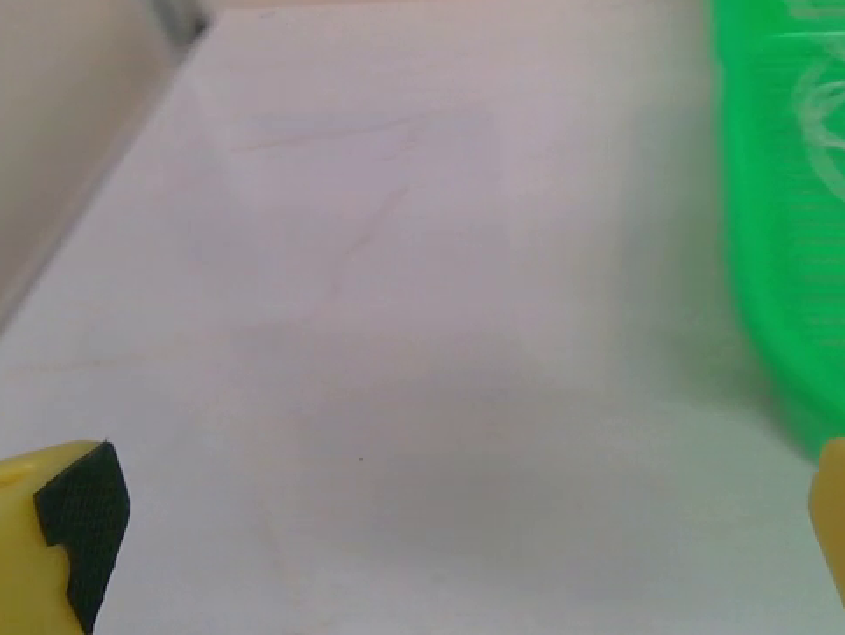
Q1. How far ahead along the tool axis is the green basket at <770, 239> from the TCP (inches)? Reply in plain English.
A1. Along where the gripper points, the separation between its tips and the green basket at <770, 239> is 5.6 inches.

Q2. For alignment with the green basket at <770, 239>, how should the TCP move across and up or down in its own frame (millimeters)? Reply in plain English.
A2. To line the gripper up with the green basket at <770, 239> in its own frame, it should move 106 millimeters to the right and 37 millimeters down.

